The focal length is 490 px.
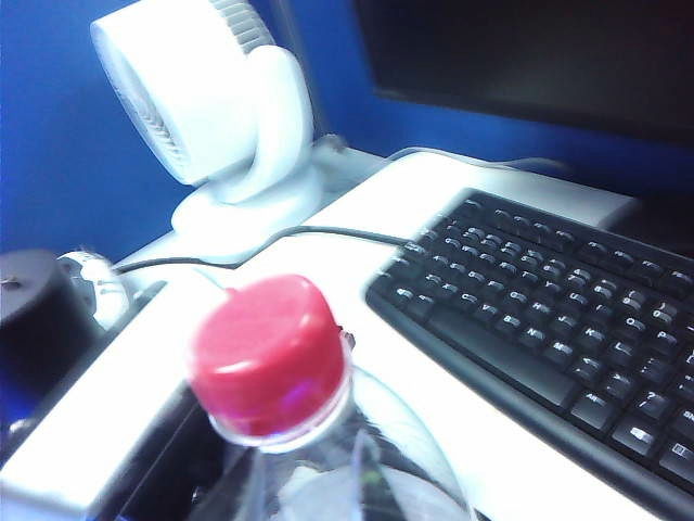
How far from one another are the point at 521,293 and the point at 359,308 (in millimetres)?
137

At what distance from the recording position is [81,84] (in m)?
0.63

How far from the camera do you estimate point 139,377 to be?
11.9 cm

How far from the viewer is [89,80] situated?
25.11 inches

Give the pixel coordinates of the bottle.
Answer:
[358,467]

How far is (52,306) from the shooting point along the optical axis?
0.584 ft

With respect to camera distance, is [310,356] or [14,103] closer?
[310,356]

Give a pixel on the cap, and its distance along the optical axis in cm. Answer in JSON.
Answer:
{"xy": [270, 352], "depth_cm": 9.0}

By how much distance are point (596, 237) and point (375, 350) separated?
18.4cm

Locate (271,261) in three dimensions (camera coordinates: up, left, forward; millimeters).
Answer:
(-2, 86, 522)

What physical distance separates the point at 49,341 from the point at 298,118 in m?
0.44

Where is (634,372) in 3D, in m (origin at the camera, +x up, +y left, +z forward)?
(-0.065, -0.161, 0.283)

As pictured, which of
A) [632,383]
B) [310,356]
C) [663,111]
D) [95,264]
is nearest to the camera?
[310,356]

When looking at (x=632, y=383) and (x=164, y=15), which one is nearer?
(x=632, y=383)

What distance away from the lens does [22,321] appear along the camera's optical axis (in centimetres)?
16.9

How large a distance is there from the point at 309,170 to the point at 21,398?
529 mm

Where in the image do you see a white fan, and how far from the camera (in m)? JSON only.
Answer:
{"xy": [218, 110], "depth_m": 0.525}

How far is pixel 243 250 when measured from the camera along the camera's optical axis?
1.990 ft

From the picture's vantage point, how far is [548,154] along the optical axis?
51.2 cm

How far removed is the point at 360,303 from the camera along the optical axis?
43.0 cm
